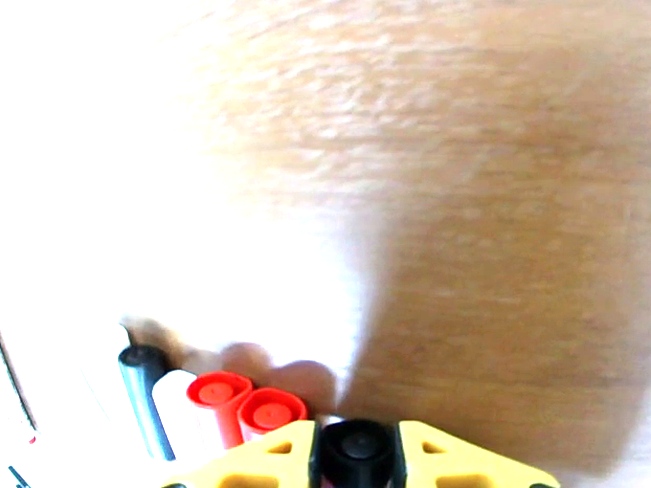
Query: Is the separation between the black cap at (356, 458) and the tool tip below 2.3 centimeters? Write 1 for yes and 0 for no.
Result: 1
